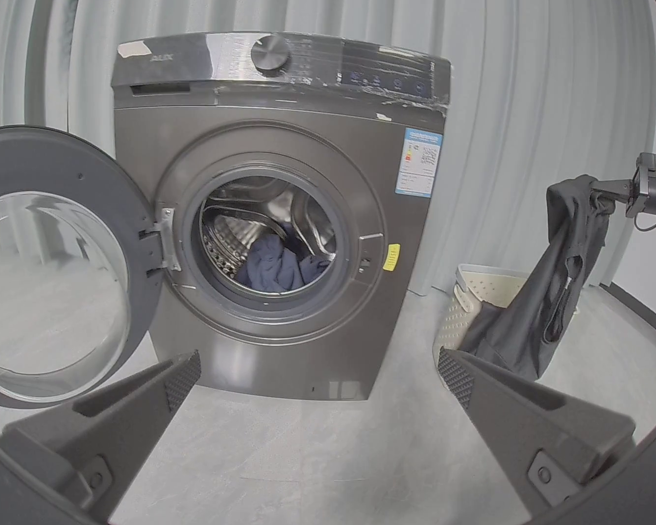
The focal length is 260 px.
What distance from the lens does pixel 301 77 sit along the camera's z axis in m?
0.31

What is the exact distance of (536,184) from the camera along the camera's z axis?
3.395ft

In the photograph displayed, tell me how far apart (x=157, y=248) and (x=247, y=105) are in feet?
0.97

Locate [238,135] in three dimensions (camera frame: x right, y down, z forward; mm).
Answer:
(-144, -204, 364)

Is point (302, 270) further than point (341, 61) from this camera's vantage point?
Yes

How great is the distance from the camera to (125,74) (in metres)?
0.28

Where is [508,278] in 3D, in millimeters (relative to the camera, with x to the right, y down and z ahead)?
(636, 72, 801)

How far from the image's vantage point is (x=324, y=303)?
1.713ft

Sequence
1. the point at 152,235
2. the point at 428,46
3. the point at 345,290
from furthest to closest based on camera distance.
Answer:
the point at 428,46 > the point at 345,290 > the point at 152,235

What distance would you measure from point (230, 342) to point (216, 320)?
6.4 centimetres

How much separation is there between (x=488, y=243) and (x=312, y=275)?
97.6 cm

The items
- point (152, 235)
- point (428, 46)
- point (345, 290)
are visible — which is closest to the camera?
point (152, 235)

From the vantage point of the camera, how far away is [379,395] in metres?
0.73

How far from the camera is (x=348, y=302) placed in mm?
525

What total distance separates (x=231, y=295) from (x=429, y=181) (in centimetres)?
46.0

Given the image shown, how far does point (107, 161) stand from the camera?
28.0cm

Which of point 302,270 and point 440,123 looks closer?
point 440,123

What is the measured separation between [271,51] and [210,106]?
0.13 m

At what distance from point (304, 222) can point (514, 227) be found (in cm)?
110.6

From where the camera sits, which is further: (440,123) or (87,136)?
(87,136)

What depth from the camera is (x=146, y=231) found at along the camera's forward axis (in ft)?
1.28

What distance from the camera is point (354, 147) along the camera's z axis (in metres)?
0.38

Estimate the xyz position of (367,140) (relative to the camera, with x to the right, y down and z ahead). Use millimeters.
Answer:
(64, -191, 371)
